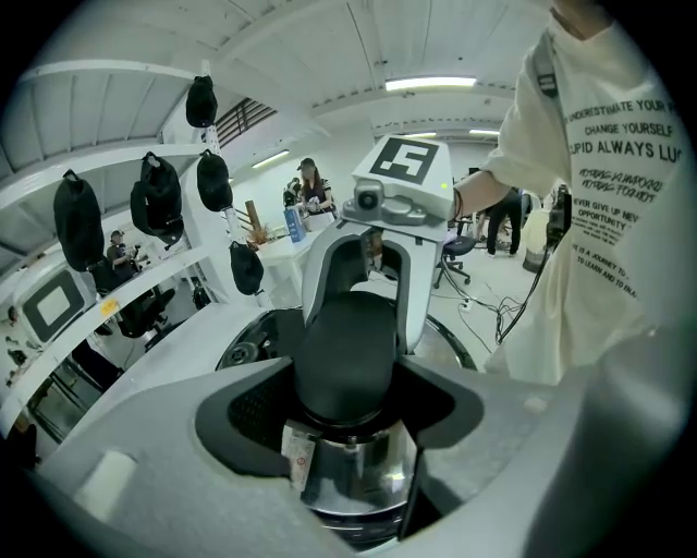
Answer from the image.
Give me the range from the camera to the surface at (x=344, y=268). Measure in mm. It's 167 mm away.
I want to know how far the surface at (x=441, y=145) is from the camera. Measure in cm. That's 11.4 cm.
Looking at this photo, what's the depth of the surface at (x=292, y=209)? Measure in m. About 1.383 m.
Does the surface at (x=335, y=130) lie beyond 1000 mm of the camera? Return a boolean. true
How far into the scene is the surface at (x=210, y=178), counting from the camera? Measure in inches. Estimated at 18.5 in.
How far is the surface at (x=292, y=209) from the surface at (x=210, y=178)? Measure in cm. I'd say 94.2 cm.
